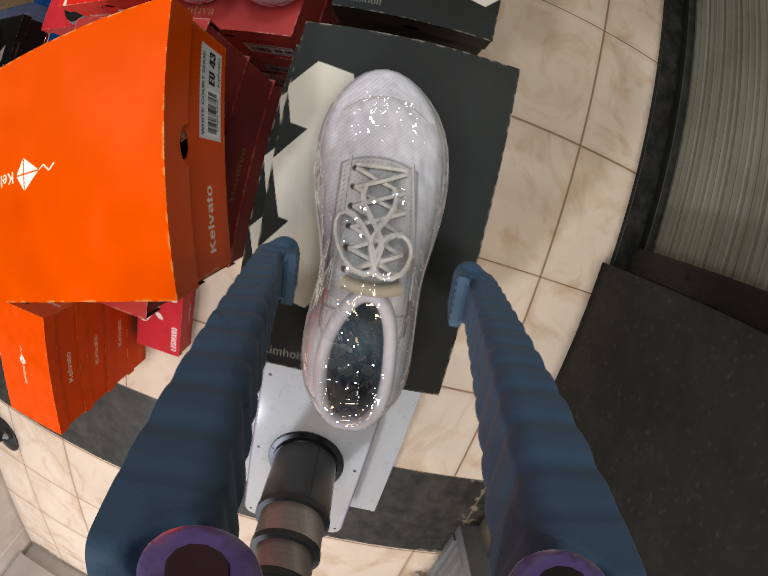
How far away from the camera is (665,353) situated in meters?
0.70

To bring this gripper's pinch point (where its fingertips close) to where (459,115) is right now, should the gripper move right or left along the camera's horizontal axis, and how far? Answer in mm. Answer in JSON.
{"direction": "right", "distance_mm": 79}

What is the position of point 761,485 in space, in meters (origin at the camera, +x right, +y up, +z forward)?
(0.611, -0.320, 0.351)

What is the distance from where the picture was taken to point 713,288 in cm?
66.5

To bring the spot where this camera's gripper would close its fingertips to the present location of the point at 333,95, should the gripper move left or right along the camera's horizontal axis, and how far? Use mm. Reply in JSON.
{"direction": "left", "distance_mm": 40}

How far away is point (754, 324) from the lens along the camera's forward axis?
52.7 centimetres

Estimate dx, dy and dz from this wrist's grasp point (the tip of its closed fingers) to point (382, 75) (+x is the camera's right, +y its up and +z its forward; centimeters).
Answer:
(0.6, 16.6, -2.0)

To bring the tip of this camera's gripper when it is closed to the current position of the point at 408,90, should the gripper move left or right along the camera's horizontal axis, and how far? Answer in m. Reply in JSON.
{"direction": "right", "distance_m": 0.027}

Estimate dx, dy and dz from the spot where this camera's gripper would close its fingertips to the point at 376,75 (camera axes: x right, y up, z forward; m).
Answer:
(0.001, 0.166, -0.021)

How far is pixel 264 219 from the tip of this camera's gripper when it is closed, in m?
0.14

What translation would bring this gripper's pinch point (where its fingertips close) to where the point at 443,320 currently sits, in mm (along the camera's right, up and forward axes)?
(67, -40, 86)

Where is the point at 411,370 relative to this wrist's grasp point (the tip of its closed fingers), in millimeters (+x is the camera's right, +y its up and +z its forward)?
(36, -94, 100)

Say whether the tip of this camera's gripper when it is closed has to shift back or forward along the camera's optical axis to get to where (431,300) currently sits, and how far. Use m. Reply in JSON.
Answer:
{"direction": "forward", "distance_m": 0.081}

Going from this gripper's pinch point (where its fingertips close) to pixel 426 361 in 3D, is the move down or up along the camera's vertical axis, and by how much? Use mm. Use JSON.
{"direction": "down", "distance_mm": 84}

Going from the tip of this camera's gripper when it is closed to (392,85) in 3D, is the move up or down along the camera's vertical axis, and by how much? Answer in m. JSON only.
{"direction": "up", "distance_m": 0.156}

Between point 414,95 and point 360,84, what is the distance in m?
0.04

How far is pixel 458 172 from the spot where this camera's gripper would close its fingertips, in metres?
0.14

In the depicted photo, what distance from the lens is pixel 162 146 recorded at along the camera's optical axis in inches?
8.39
